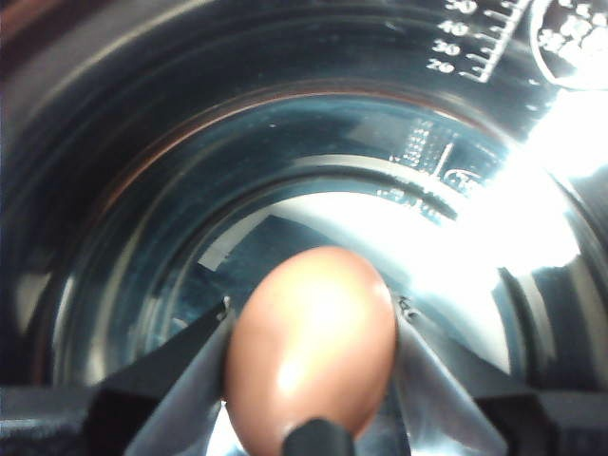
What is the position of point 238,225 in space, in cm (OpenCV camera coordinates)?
(-2.9, 0.0, 17.2)

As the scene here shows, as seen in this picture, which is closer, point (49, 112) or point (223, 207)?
point (49, 112)

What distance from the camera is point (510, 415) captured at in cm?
7.0

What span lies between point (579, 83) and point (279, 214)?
0.109 metres

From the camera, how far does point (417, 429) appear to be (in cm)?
10.9

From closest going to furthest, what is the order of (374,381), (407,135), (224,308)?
(374,381)
(224,308)
(407,135)

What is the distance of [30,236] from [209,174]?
2.30 inches

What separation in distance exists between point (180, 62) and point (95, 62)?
21 mm

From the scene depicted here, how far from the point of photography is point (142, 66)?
11.1 cm

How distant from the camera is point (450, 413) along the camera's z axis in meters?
0.090

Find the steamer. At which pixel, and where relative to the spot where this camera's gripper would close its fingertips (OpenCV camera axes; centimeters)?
(285, 143), offset (-1.0, -5.6, 2.2)

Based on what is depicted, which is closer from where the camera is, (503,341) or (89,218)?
(89,218)

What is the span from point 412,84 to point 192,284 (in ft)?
0.357

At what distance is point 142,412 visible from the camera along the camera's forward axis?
75 millimetres

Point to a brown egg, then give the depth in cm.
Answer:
(312, 347), 9.7 cm

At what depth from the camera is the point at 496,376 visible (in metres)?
0.088

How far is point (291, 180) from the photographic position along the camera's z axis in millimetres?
170

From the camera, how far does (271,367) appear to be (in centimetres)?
9.6

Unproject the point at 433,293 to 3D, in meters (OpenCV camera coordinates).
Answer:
(0.048, 0.027, 0.171)
